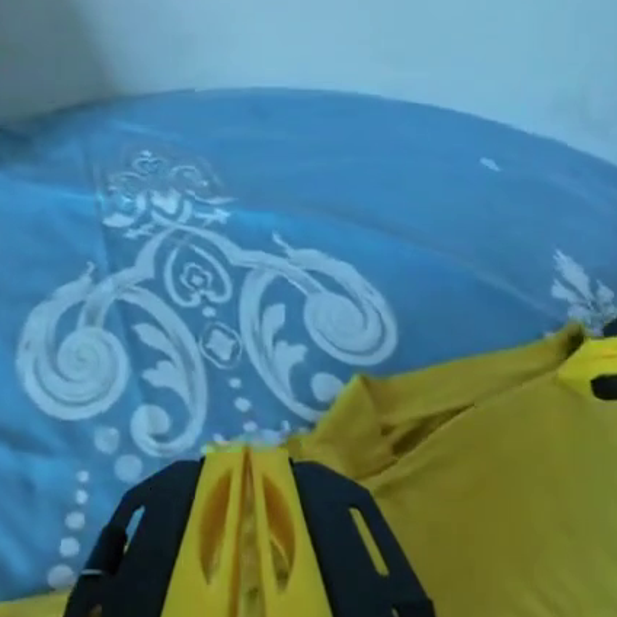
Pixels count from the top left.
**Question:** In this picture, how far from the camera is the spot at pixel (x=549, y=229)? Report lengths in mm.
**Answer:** roughly 678 mm

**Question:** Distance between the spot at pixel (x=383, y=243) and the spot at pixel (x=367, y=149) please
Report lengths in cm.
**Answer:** roughly 22.6 cm

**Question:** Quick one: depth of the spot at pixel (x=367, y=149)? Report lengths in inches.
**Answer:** roughly 25.6 in

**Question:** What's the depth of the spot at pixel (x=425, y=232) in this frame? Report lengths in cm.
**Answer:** roughly 54.8 cm

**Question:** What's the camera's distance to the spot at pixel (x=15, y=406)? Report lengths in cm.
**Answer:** roughly 28.6 cm

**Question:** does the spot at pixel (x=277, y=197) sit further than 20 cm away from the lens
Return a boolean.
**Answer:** true

